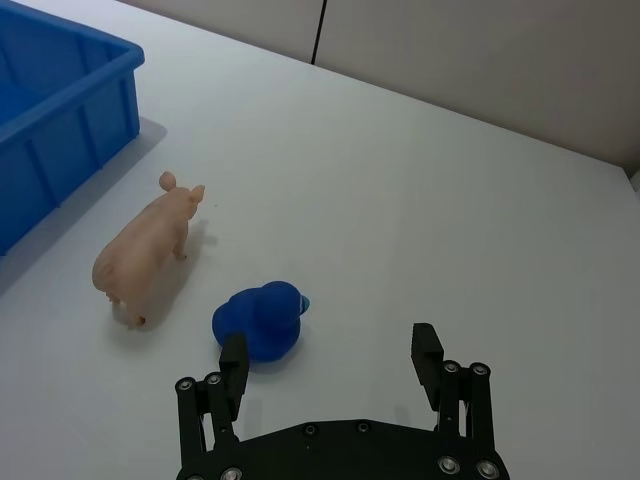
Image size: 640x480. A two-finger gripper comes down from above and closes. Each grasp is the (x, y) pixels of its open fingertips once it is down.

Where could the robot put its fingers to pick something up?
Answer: [[105, 233], [212, 272]]

